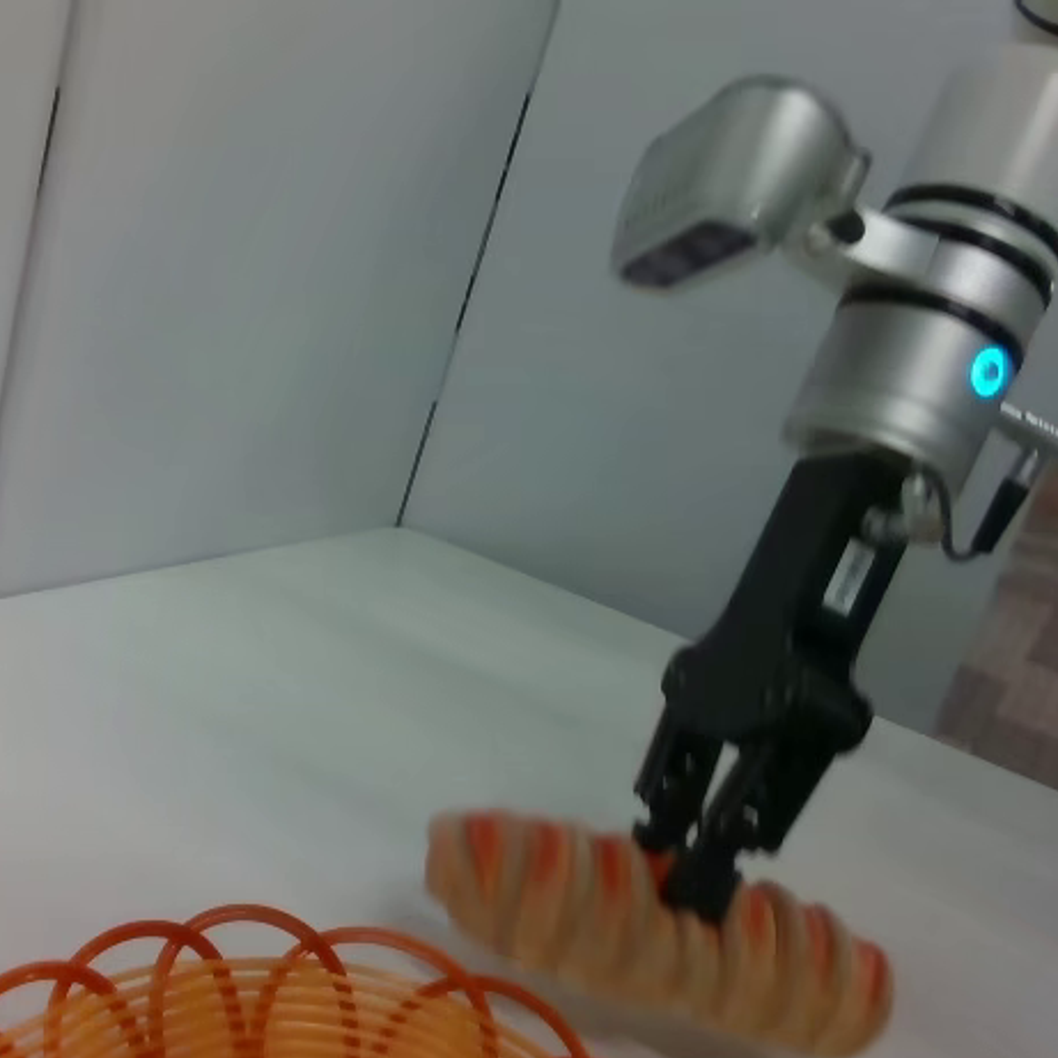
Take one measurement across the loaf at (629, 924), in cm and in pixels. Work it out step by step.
Physical size ≈ 13.1 cm
Opposite edges: (429, 862), (891, 1006)
Size in the image = √((891 − 429)² + (1006 − 862)²) = 484 px
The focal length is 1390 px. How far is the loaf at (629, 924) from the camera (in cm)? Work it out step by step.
Depth = focal length × physical size / size in the image = 1390 × 13.1 / 484 = 37.6 cm
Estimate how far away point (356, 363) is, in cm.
77.9
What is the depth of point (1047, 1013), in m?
0.49
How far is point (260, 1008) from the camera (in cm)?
32.6
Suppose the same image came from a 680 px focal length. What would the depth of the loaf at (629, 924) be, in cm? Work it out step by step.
Depth = focal length × physical size / size in the image = 680 × 13.1 / 484 = 18.4 cm
